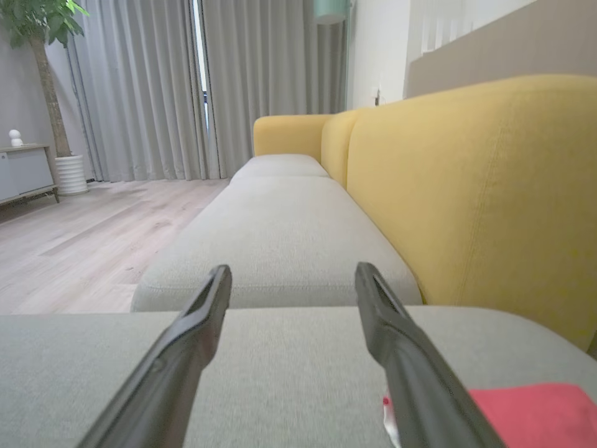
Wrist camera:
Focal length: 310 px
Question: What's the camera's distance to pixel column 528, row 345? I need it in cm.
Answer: around 36 centimeters

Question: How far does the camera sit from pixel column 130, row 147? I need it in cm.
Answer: around 343 centimeters

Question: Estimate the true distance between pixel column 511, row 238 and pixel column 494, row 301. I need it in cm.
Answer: around 11 centimeters

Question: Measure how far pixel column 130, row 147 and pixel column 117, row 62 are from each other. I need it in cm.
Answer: around 85 centimeters

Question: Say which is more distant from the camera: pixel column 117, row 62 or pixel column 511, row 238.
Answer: pixel column 117, row 62

